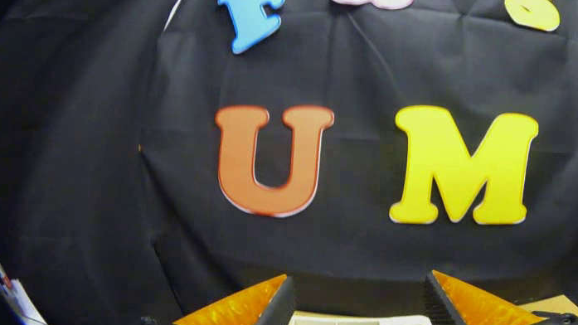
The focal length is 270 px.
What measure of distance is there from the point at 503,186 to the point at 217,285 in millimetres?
835

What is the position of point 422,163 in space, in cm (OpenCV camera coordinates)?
(27.0, 0.2, 48.4)

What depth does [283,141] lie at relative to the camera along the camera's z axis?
1.930 feet

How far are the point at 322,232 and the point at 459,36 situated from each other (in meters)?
0.600

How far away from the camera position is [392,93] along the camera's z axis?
1.630 ft

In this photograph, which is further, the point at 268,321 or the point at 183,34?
the point at 183,34

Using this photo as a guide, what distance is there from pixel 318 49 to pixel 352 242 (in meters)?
0.506

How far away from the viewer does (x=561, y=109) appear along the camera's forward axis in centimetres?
34.6

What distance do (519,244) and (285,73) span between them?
2.411ft

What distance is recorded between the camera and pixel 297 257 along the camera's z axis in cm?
59.3

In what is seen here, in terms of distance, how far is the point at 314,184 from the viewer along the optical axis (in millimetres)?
566

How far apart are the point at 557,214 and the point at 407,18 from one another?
2.158 feet

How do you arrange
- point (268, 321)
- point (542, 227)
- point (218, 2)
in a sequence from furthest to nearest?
1. point (218, 2)
2. point (542, 227)
3. point (268, 321)

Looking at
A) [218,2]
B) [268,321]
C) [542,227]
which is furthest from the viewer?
[218,2]

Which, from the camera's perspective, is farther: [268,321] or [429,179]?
[429,179]

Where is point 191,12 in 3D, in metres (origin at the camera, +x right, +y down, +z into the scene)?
(-0.347, -0.516, 0.657)

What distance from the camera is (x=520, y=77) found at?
1.257ft

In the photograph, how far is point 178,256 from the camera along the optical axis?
0.723 meters

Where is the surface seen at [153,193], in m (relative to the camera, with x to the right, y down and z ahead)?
(-0.408, 0.097, 0.700)

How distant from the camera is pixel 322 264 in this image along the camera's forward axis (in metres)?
0.576

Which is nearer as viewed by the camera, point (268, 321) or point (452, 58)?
point (268, 321)

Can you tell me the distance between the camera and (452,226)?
1.555 feet

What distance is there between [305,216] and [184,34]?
67.9cm
